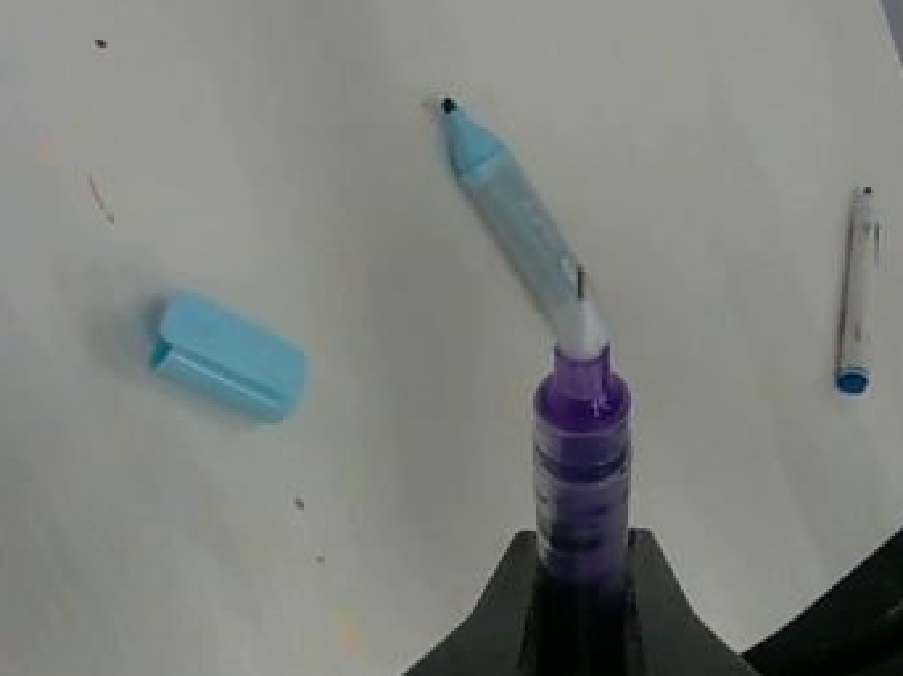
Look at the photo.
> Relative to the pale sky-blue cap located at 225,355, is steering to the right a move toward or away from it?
away from
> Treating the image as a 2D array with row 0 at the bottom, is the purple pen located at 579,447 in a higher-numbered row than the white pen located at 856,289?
no
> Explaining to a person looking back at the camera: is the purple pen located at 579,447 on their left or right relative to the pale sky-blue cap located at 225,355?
left
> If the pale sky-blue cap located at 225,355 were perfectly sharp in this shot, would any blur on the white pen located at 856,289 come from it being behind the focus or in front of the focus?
behind the focus
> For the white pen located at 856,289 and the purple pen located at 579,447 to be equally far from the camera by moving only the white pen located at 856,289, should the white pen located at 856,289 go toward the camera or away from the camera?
toward the camera
